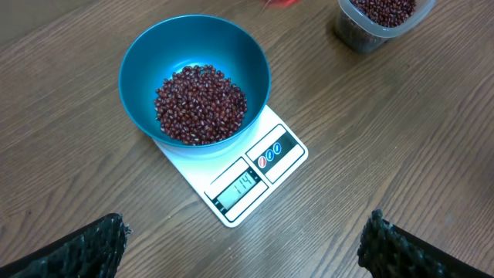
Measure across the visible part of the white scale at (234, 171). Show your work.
True size ≈ 15.1 cm
Edges: (192, 186), (276, 114)
Size in the image = √((276 - 192)² + (186 - 114)²) = 111 px
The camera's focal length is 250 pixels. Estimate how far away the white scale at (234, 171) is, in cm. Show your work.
Depth = focal length × true size / size in the image = 250 × 15.1 / 111 = 34.0 cm
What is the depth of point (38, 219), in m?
0.31
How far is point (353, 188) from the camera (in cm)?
35.6
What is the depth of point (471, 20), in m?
0.48
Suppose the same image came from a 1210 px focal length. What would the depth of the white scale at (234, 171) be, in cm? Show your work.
Depth = focal length × true size / size in the image = 1210 × 15.1 / 111 = 164.6 cm
